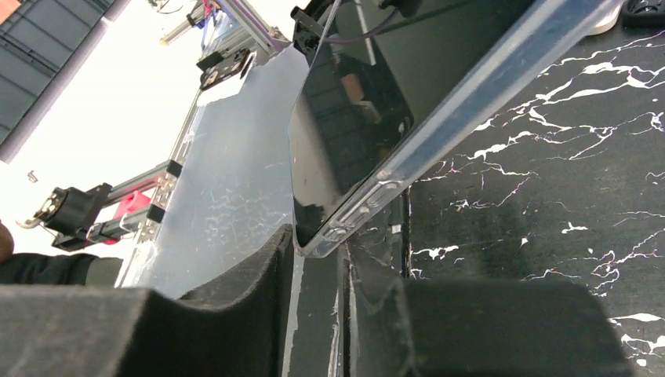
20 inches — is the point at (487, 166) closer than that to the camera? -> yep
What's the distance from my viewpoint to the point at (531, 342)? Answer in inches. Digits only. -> 1.2
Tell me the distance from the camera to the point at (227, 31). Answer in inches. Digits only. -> 36.0
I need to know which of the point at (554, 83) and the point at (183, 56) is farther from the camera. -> point at (183, 56)
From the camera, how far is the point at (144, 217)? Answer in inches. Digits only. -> 25.9
